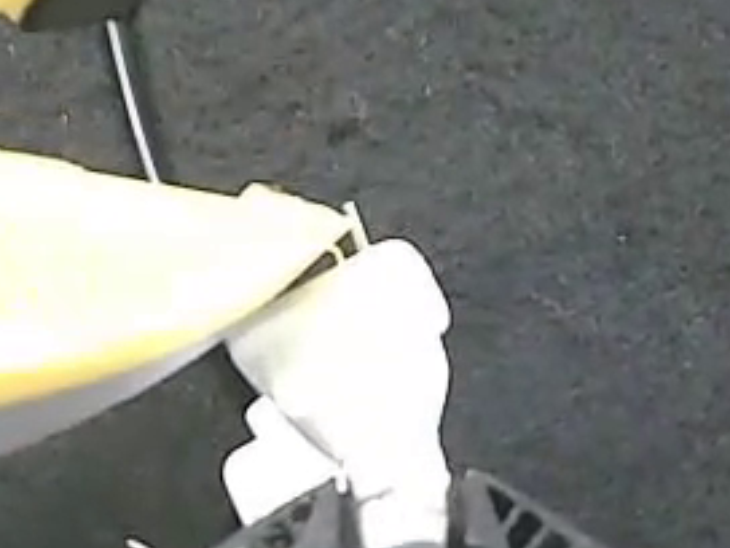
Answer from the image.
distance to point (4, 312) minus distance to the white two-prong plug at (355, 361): -2.8 cm.
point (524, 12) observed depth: 22.8 cm.
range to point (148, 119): 21.5 cm.
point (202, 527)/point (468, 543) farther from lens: Point (202, 527).
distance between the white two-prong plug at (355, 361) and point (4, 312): 3.9 cm.
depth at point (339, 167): 21.4 cm.
